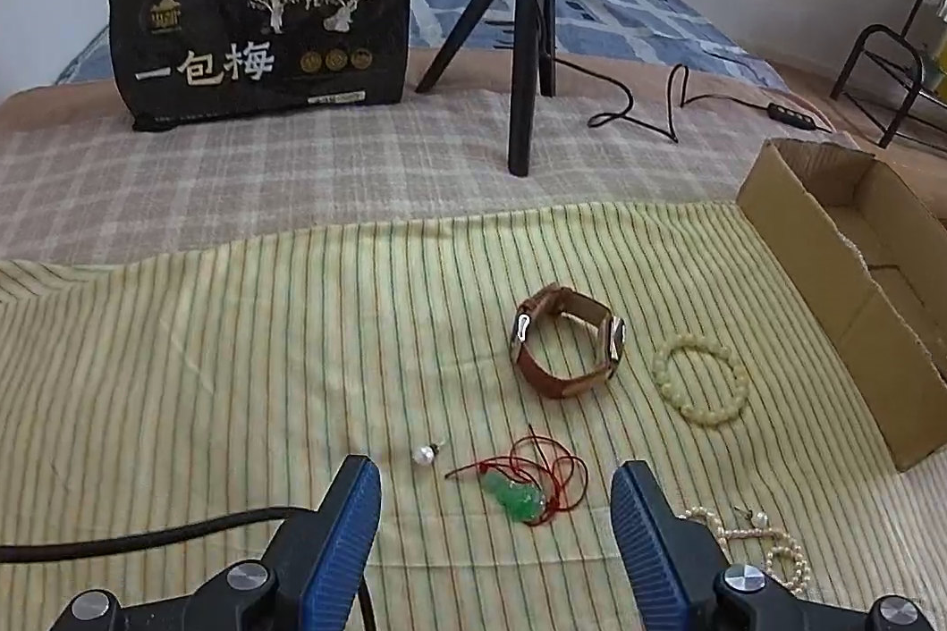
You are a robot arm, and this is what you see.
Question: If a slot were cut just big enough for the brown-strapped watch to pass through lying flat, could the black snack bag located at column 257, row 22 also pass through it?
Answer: No.

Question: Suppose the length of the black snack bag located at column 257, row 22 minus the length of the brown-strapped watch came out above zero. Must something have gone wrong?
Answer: No.

